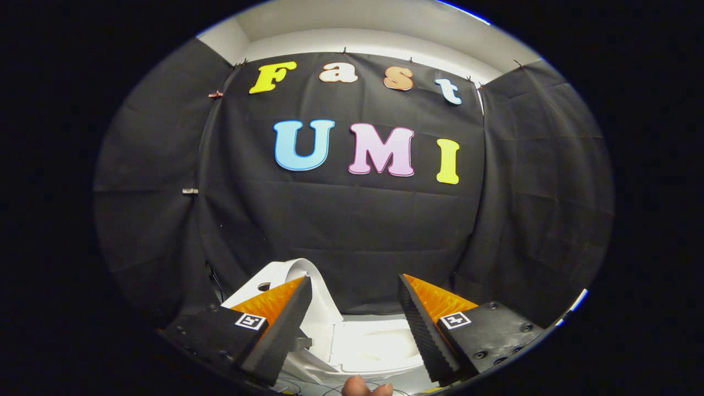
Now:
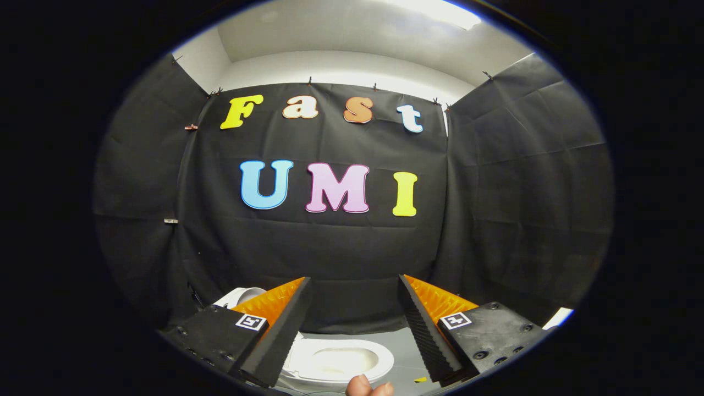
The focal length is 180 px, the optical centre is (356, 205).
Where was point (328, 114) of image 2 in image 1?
[367, 80]
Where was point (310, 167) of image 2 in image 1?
[353, 127]
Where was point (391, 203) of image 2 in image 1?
[435, 168]
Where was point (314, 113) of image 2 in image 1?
[354, 78]
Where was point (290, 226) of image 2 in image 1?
[329, 190]
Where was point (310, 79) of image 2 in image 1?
[345, 49]
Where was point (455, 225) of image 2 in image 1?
[493, 198]
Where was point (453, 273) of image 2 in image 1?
[490, 247]
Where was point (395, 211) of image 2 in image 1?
[439, 177]
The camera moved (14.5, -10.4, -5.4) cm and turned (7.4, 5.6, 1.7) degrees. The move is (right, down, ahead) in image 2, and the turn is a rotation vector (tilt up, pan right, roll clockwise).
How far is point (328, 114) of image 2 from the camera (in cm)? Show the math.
In image 1: (367, 80)
Lens distortion: too large to triangulate
Depth ≈ 103.2 cm
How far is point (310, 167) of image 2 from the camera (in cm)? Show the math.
In image 1: (353, 127)
Lens distortion: too large to triangulate
Depth ≈ 98.5 cm
